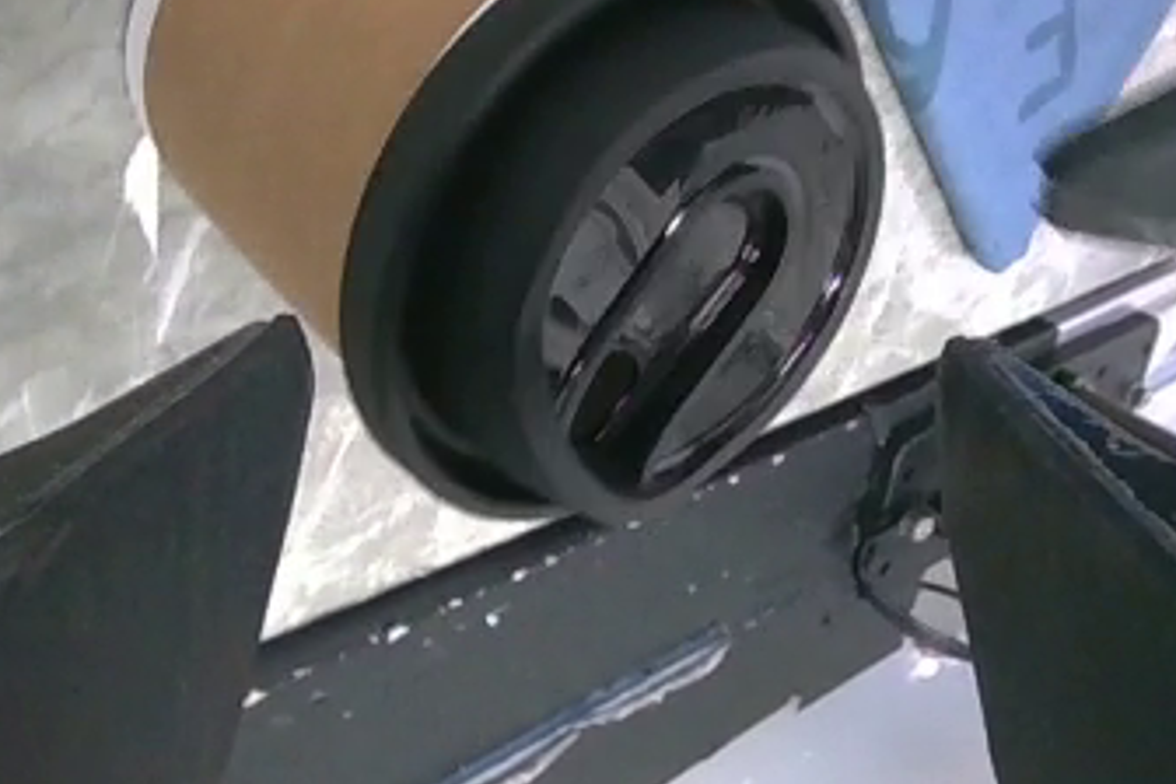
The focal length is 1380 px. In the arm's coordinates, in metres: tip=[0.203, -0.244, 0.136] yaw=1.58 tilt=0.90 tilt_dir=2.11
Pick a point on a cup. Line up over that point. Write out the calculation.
Cup: at (547, 155)
Going straight down, the gripper lands at: (487, 288)
Offset right in the image: about 0.010 m
Offset up in the image: about 0.014 m
Image right, in the arm's axes = (cos(yaw), sin(yaw)) = (cos(1.58), sin(1.58)) = (-0.009, 1.000)
Image up, in the arm's axes = (-sin(yaw), cos(yaw)) = (-1.000, -0.009)
Move = offset right * image right + offset up * image up = 0.010 * (-0.009, 1.000) + 0.014 * (-1.000, -0.009) = (-0.014, 0.010) m
Target = tip + move = (0.203, -0.244) + (-0.014, 0.010) = (0.189, -0.234) m
Length of the move = sqrt((-0.014)^2 + 0.010^2) = 0.017 m
Lined up before moving (within 0.02 m)? 0.017 < 0.02, so yes
